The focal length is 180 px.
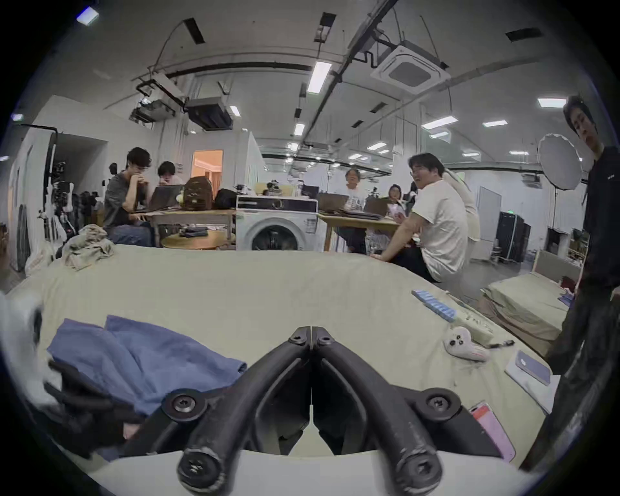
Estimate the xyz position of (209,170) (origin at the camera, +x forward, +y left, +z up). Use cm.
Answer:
(515.9, 331.3, 255.1)

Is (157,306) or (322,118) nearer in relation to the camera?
(157,306)

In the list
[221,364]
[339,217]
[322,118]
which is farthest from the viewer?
[322,118]

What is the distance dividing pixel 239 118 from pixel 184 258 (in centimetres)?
717.5

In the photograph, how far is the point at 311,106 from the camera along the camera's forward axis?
5.63 m

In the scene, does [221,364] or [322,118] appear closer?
[221,364]

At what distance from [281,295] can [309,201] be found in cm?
92.3

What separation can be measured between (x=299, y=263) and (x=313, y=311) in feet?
1.16

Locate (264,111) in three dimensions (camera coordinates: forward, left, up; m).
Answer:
(5.694, 1.734, 5.256)

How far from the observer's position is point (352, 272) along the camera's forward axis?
28.44 inches

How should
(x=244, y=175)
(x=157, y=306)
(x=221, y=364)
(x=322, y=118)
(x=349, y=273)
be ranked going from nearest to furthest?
(x=221, y=364), (x=157, y=306), (x=349, y=273), (x=244, y=175), (x=322, y=118)

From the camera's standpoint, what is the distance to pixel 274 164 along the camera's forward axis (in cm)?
719.7

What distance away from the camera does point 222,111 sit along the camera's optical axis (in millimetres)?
3868

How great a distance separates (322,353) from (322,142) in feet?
28.93

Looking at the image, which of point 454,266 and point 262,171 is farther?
point 262,171

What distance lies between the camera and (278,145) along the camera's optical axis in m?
7.03

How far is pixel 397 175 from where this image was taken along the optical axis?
5.78 metres

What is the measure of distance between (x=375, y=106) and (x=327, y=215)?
715.4 cm

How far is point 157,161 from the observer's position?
4.01m

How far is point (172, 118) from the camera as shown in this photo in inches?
147.46

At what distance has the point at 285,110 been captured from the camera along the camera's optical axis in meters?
5.74

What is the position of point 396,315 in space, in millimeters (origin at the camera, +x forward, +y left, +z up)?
(445, -236, -183)

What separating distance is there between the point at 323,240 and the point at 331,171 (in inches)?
278.05
